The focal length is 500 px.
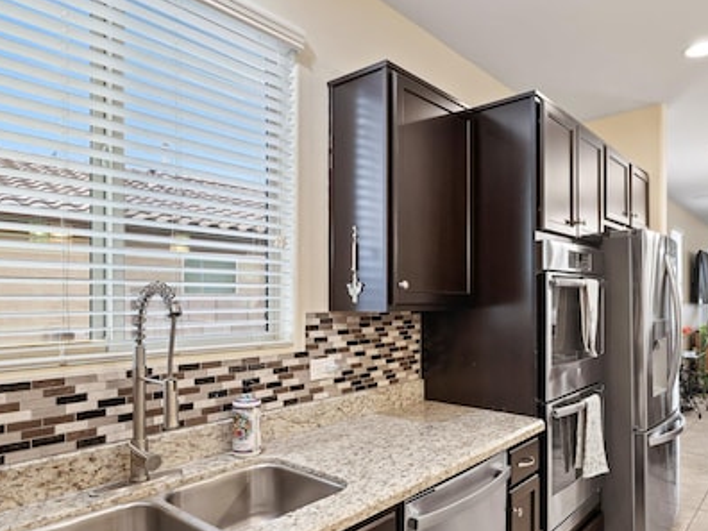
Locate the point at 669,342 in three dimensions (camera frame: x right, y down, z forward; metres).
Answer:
(1.78, 0.43, 2.65)

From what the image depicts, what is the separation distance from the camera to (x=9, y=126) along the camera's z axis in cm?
139

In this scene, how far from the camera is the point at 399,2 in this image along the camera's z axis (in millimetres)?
2378

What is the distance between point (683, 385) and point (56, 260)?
252 inches

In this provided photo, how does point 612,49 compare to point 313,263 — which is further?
point 612,49

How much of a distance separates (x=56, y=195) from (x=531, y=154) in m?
1.71

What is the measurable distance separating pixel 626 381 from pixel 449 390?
3.05 feet

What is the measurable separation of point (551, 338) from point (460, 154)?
890mm

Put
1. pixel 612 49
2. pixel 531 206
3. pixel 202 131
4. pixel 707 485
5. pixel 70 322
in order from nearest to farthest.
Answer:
1. pixel 70 322
2. pixel 202 131
3. pixel 531 206
4. pixel 612 49
5. pixel 707 485

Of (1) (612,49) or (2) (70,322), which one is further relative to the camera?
(1) (612,49)

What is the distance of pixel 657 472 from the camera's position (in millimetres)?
2446

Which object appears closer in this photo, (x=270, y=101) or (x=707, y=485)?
(x=270, y=101)

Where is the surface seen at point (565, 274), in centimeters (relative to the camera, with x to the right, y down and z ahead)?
(95, 4, 215)

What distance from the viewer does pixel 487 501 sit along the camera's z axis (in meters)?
1.60

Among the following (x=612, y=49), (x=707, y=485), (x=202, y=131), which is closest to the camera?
(x=202, y=131)

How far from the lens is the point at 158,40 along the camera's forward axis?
1.68m

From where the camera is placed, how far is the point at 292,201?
1967mm

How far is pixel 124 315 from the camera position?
60.2 inches

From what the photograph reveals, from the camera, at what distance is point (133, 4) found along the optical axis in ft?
5.34

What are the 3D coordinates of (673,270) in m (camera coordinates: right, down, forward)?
(1.84, 0.03, 2.72)

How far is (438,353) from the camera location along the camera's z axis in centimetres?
234

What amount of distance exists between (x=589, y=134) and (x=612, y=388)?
1312 mm

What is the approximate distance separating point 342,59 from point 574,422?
6.27ft
